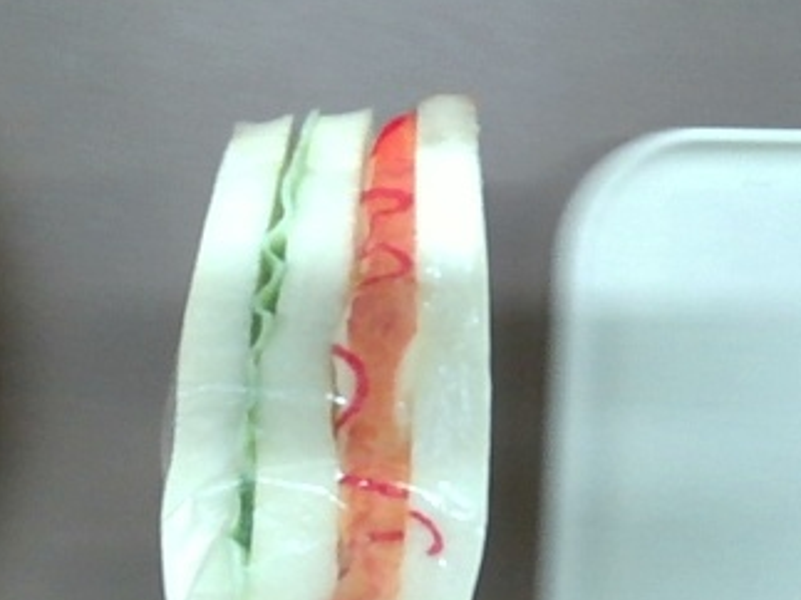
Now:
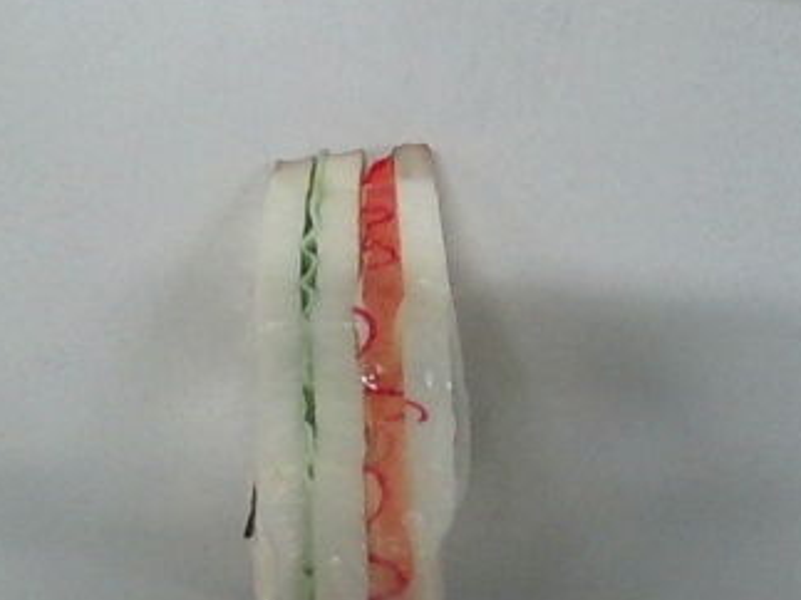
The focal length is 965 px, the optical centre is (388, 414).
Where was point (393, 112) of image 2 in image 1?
out of view
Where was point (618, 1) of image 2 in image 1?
out of view
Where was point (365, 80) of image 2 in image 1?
out of view
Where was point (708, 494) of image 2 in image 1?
out of view
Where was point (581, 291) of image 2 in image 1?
out of view
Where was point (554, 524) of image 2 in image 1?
out of view
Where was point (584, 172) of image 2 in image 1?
out of view
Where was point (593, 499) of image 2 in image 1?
out of view
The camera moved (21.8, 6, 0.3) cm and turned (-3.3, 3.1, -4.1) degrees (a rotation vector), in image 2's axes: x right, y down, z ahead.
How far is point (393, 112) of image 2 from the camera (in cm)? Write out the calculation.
Match in image 1: out of view, so can't triangulate
Estimated depth ≈ 27.8 cm
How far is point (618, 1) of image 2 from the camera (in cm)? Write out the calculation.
Match in image 1: out of view, so can't triangulate
Estimated depth ≈ 26.8 cm
